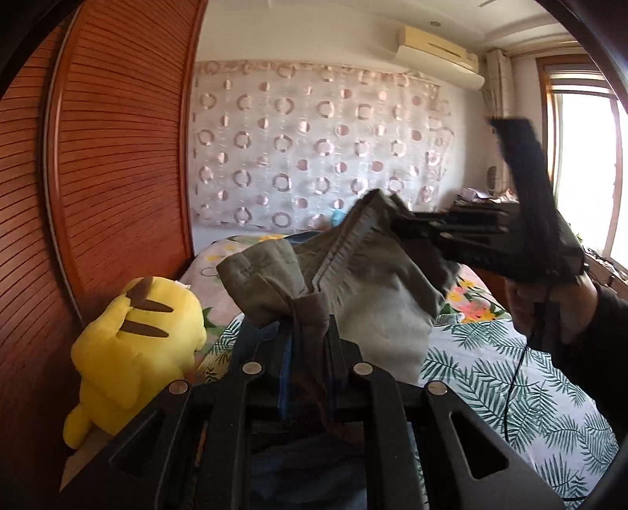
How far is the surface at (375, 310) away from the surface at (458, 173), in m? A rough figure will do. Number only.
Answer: 2.3
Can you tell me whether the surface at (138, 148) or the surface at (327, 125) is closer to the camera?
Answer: surface at (138, 148)
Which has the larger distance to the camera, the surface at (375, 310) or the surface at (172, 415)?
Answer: surface at (375, 310)
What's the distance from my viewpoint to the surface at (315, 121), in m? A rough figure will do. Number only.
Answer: 1.7
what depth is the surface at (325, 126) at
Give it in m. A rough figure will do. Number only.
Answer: 1.7
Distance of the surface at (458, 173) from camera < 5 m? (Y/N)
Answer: Y
